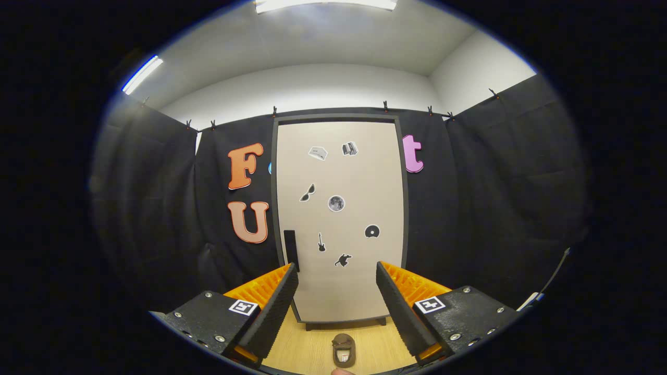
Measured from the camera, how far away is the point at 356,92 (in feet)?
4.050

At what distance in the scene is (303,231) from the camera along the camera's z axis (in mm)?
430

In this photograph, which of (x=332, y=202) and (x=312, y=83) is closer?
(x=332, y=202)

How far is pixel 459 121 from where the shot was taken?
998mm

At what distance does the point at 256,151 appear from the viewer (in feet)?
3.353

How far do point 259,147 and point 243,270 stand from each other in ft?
3.349

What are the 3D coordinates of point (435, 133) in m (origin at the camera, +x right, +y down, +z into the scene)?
(0.798, -0.572, 1.156)

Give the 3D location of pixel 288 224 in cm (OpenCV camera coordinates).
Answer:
(-12.9, 9.1, 42.6)

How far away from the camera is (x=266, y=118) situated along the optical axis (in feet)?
3.471

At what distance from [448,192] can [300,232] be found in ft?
3.763

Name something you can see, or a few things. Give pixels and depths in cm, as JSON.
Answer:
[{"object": "cabinet", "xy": [341, 219], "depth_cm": 43.9}, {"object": "dark vertical handle", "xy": [291, 250], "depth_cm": 41.7}]

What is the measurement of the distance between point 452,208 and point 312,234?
1.120 m

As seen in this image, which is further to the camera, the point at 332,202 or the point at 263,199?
the point at 263,199

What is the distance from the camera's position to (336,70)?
1.240m

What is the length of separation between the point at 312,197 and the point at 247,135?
0.992 metres

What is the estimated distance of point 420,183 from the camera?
1.146 metres

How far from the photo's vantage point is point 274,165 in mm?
425

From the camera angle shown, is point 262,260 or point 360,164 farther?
point 262,260
